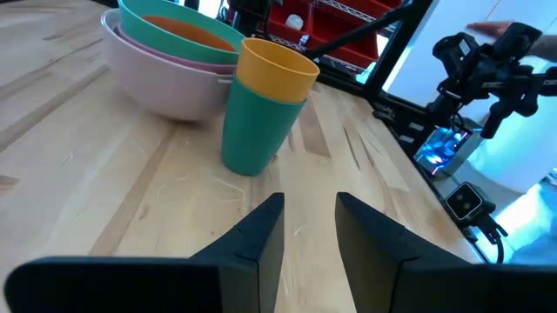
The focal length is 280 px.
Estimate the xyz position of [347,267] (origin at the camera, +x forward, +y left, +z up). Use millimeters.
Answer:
(89, -21, -34)

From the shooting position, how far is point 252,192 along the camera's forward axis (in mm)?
299

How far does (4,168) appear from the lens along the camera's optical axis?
0.721 ft

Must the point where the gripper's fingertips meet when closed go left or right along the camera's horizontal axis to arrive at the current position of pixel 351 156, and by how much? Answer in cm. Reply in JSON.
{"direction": "right", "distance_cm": 10.1}

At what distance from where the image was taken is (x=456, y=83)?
75.0 cm

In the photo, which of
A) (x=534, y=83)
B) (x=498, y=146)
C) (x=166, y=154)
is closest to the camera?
(x=166, y=154)

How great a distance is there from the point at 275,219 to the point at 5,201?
0.230m

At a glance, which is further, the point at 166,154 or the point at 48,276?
the point at 166,154

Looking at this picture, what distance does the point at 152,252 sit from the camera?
0.209 metres

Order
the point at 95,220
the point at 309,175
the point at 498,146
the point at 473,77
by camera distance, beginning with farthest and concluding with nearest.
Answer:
the point at 498,146, the point at 473,77, the point at 309,175, the point at 95,220

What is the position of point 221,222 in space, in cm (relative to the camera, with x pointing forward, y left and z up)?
(25.4, 5.4, -5.6)

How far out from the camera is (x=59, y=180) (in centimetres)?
22.8

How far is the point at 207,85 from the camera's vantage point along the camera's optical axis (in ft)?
0.964

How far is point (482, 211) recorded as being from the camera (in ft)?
1.252

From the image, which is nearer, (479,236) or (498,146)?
(479,236)

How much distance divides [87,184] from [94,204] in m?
0.024

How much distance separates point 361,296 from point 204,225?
0.189 meters

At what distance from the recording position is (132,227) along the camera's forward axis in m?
0.219

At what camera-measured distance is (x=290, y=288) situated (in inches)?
8.95

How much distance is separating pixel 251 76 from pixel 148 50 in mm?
115

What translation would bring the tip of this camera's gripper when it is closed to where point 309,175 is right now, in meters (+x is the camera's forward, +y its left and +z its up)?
(0.252, -0.026, -0.001)

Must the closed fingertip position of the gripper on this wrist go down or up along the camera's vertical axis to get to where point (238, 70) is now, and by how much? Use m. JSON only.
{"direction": "up", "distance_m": 0.100}

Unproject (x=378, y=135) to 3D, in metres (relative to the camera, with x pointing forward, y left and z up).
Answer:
(0.573, -0.198, 0.050)

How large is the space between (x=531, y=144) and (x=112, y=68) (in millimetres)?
3907

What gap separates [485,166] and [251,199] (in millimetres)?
3864

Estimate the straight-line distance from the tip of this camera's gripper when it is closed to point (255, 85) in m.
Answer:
0.165

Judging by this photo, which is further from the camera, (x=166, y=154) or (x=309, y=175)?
(x=309, y=175)
